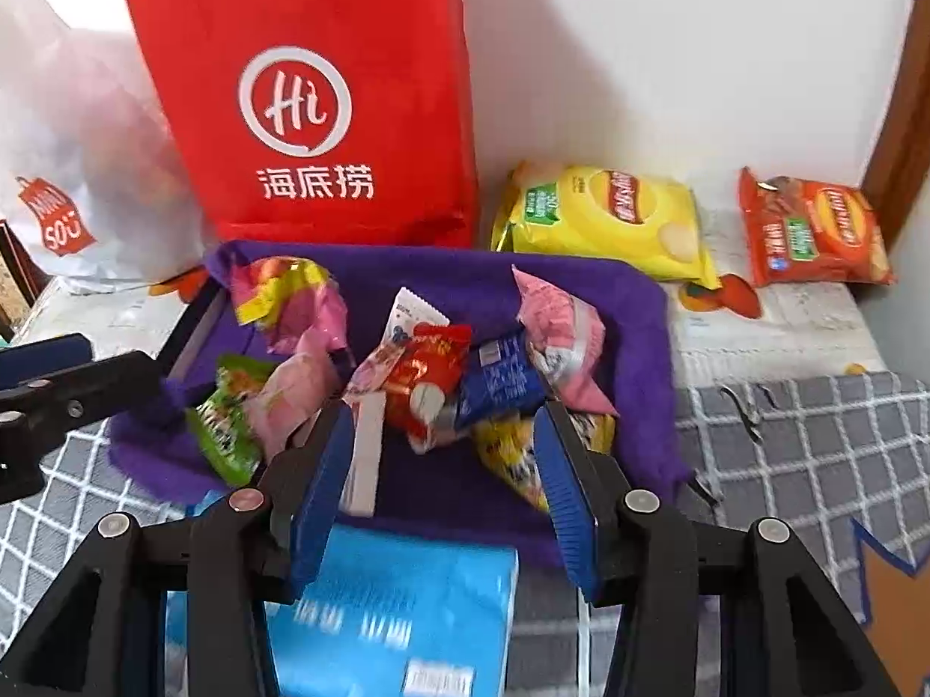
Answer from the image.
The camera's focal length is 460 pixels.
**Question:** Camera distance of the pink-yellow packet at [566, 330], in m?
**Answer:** It's about 0.257 meters away.

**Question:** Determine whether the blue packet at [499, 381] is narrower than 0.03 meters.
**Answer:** nope

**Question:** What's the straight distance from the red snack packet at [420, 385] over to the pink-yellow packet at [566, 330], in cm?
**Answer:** Somewhere around 8.8 centimeters.

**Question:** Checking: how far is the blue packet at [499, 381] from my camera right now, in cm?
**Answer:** That's 24.2 centimeters.

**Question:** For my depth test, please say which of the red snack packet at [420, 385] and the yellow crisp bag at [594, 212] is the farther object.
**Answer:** The yellow crisp bag lies farther out.

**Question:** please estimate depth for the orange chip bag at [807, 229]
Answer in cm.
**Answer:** I'd say 32.6 centimeters.

